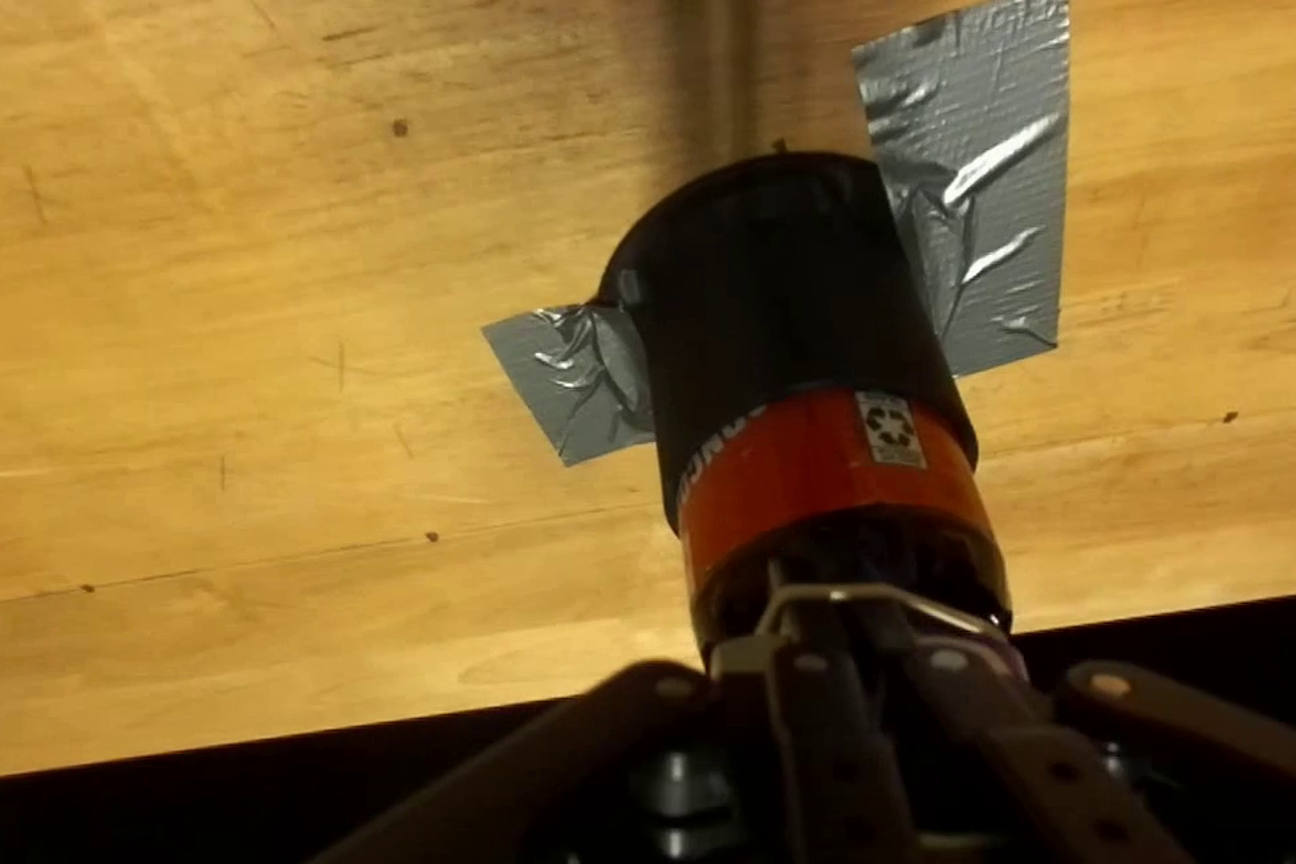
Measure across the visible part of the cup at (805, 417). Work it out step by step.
Real size ~ 7.1 cm
Edge pixels: (659, 464), (949, 372)
Size in pixels = sqrt((949 - 659)**2 + (464 - 372)**2) = 304 px
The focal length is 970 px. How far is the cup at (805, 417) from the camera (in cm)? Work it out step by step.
Depth = focal length * real size / size in pixels = 970 * 7.1 / 304 = 22.7 cm
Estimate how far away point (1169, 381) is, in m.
0.332
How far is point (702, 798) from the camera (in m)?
0.121
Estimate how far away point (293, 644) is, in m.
0.420
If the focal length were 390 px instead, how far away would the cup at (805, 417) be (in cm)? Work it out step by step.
Depth = focal length * real size / size in pixels = 390 * 7.1 / 304 = 9.1 cm
